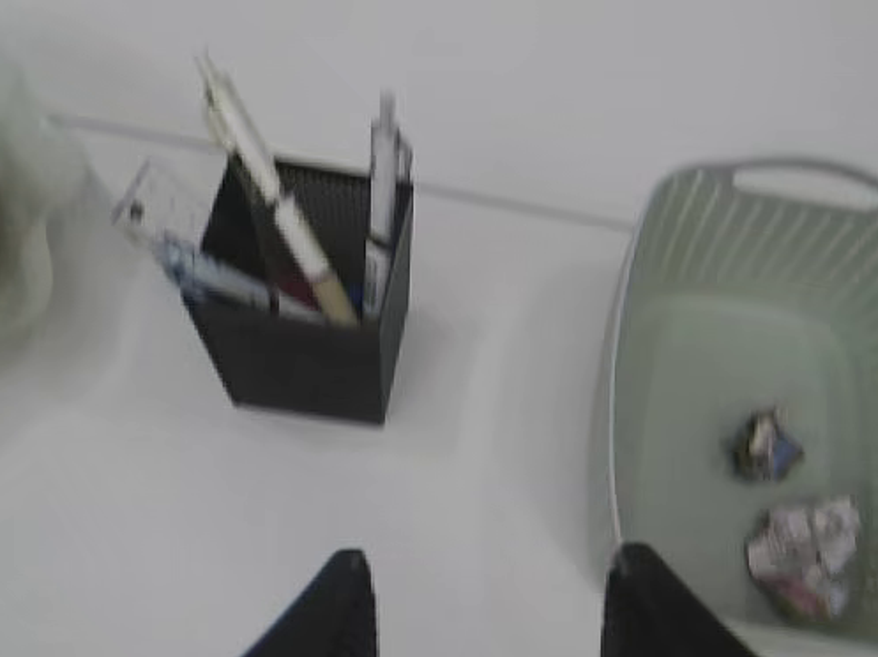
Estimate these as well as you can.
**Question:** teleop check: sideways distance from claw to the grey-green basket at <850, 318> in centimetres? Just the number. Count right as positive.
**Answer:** 18.8

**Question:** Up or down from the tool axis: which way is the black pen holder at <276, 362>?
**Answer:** down

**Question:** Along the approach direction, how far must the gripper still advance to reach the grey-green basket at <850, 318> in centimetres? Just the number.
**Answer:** 30.7

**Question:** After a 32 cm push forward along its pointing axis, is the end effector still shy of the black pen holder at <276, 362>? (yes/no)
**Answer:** no

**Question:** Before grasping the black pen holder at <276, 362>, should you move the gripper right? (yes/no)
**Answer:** no

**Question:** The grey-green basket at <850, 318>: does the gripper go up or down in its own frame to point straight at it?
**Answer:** down

